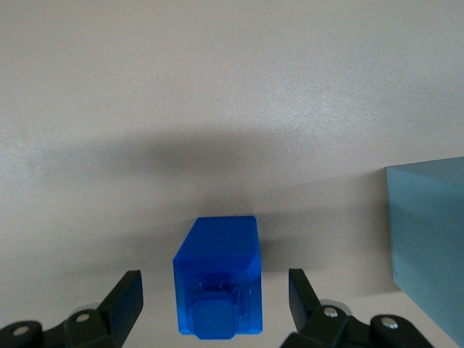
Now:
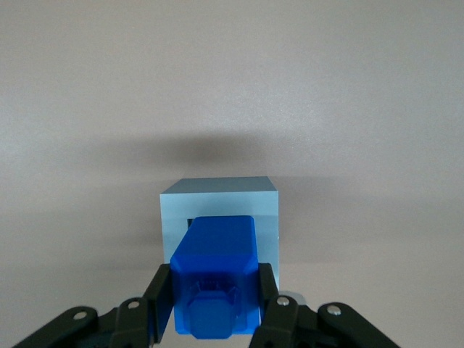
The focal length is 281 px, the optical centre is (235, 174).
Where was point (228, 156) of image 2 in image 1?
[449, 129]
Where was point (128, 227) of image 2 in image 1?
[307, 243]
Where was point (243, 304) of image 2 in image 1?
moved
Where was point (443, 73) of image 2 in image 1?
out of view
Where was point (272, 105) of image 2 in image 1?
out of view
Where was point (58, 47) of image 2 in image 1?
out of view
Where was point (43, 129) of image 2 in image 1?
[178, 117]
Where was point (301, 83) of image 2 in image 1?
out of view
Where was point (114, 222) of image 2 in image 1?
[286, 239]
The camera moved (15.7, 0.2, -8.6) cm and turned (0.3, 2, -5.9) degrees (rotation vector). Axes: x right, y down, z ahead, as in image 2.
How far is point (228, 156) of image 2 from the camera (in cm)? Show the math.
Same point in image 1: (449, 129)
Lens distortion: small
With the camera's turn undone = (449, 129) rotated by (-0.3, -2, 5.9) degrees = (437, 153)
Parallax in x = 437 - 228 = 209 px
Pixels from centre = 437 - 235 = 202 px
Depth = (focal length * move right - pixels from centre * move ahead) / parallax = (281 * 15.7 - 202 * (-8.6)) / 209 = (4411.7 - (-1737.2)) / 209 = 6148.9 / 209 = 29.4 cm
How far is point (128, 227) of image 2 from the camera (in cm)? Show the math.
Same point in image 1: (307, 243)
Lens distortion: small
With the camera's turn undone = (307, 243) rotated by (-0.3, -2, 5.9) degrees = (289, 251)
Parallax in x = 289 - 128 = 161 px
Pixels from centre = 289 - 235 = 54 px
Depth = (focal length * move right - pixels from centre * move ahead) / parallax = (281 * 15.7 - 54 * (-8.6)) / 161 = (4411.7 - (-464.4)) / 161 = 4876.1 / 161 = 30.3 cm
